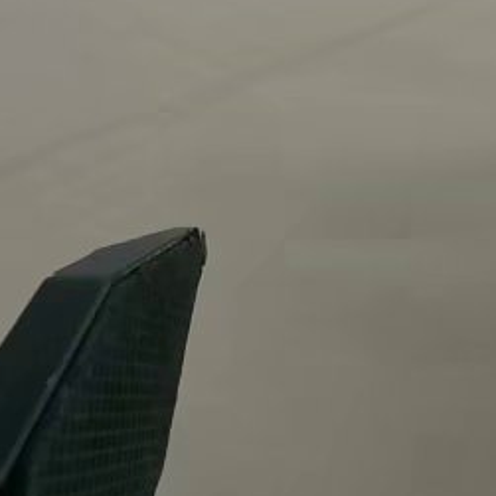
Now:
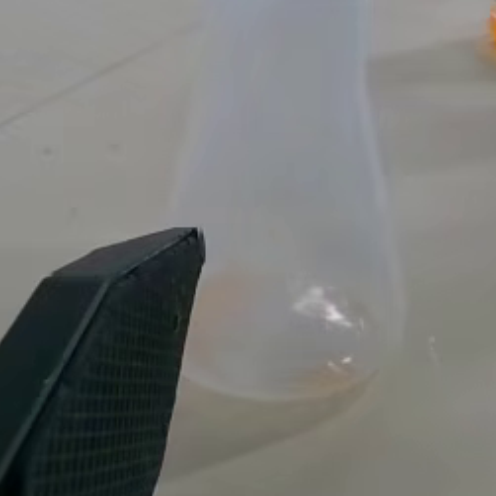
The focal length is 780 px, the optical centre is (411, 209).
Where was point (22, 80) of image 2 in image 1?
out of view
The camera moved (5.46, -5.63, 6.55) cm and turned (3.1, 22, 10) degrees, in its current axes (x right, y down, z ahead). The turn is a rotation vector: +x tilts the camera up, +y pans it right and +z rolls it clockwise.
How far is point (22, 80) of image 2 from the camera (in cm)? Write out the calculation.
Same point in image 1: out of view, so can't triangulate
Depth ≈ 43.1 cm
